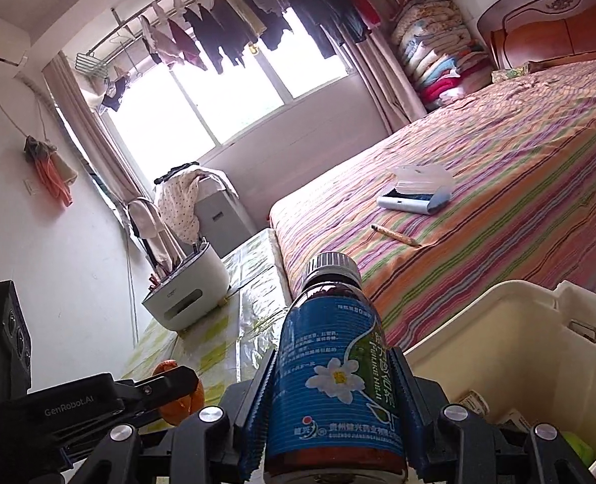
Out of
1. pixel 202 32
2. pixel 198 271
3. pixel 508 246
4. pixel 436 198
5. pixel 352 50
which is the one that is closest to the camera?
pixel 508 246

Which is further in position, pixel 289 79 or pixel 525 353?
pixel 289 79

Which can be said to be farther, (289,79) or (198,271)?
(289,79)

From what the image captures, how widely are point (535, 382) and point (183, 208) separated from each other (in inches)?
88.80

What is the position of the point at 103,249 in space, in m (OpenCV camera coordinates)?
(-1.001, 0.008, 1.374)

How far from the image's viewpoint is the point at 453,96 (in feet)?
6.931

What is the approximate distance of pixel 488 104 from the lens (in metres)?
1.030

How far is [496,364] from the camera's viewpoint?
8.52 inches

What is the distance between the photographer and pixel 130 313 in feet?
4.203

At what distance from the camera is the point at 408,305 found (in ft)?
1.131

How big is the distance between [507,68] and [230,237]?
8.064 ft

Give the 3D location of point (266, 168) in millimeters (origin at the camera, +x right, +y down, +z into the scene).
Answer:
(-297, -673, 2808)

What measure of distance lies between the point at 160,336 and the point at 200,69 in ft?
7.776

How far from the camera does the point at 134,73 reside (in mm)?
2091

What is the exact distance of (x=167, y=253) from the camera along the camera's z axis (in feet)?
6.113

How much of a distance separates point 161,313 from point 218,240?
5.520ft

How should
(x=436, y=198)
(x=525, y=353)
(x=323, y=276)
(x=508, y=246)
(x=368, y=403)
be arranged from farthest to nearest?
(x=436, y=198), (x=508, y=246), (x=525, y=353), (x=323, y=276), (x=368, y=403)

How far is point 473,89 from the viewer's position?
1940 mm

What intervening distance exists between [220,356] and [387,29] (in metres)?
3.136

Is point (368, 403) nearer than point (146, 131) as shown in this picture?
Yes

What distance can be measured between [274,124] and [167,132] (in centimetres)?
100.2

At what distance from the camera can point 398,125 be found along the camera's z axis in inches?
106.37

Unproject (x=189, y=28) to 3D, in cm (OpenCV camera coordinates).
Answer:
(-93.7, -177.0, 199.7)
